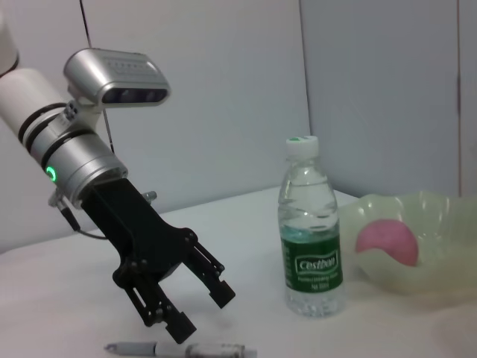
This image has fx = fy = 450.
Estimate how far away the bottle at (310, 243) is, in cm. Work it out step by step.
Physical size ≈ 17.8 cm
Endpoints: (300, 137), (317, 316)
Size in the image = √((317 − 300)² + (316 − 137)²) = 180 px
Depth = focal length × physical size ÷ size in the image = 450 × 17.8 ÷ 180 = 44.5 cm
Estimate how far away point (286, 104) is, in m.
0.914
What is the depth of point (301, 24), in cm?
88.9
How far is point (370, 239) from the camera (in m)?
0.502
